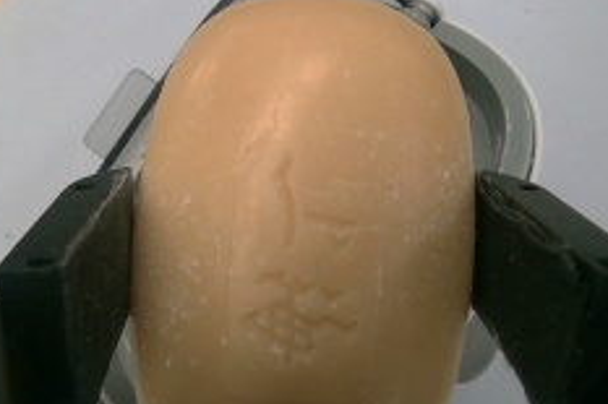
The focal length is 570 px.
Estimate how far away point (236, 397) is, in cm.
8.1
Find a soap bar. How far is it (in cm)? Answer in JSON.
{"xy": [304, 235], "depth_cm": 7.9}
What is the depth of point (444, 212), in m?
0.086
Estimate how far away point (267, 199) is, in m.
0.079
